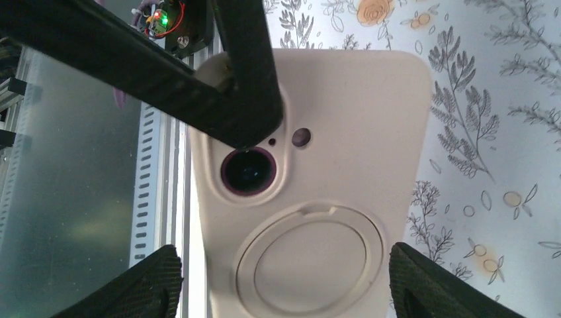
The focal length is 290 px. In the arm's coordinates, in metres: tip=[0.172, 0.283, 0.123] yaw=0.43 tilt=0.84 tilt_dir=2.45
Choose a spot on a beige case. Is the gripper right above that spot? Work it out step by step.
Beige case: at (298, 240)
Spot straight below the gripper: (287, 262)
Gap right in the image ≈ 0.005 m
Gap up in the image ≈ 0.006 m
Image right, in the arm's axes = (cos(yaw), sin(yaw)) = (cos(0.43), sin(0.43)) = (0.909, 0.417)
Image up, in the arm's axes = (-sin(yaw), cos(yaw)) = (-0.417, 0.909)
Move = gap right · image right + gap up · image up = 0.005 · (0.909, 0.417) + 0.006 · (-0.417, 0.909) = (0.002, 0.008) m
New position = tip + move = (0.172, 0.283) + (0.002, 0.008) = (0.174, 0.291) m
Distance to move = √(0.002² + 0.008²) = 0.008 m
Lined up (within 0.02 m)? 0.008 < 0.02, so yes
